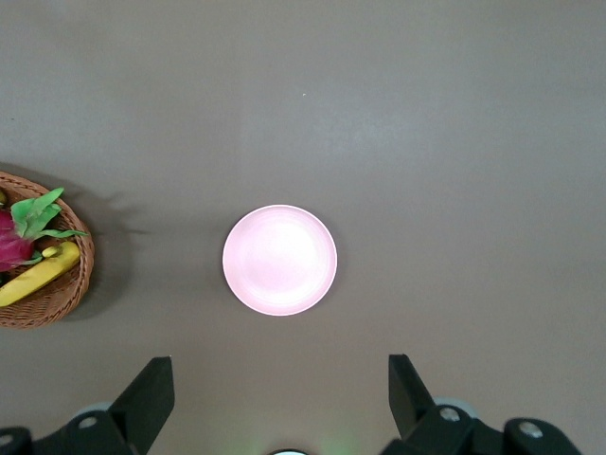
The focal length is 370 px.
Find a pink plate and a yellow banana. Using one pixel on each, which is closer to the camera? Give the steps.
Pink plate: at (278, 251), depth ~ 64.4 cm
Yellow banana: at (62, 258), depth ~ 56.4 cm
Compare the depths: 56.4 < 64.4
Answer: yellow banana
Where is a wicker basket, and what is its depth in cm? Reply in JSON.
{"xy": [49, 303], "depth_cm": 61.3}
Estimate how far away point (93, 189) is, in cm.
62.3
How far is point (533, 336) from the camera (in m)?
0.695
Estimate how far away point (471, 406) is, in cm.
71.3
